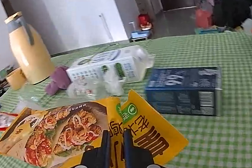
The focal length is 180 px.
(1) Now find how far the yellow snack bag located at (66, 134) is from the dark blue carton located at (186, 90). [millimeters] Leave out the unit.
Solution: 199
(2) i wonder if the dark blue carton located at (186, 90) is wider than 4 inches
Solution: No
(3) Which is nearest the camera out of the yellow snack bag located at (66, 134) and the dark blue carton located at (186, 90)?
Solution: yellow snack bag
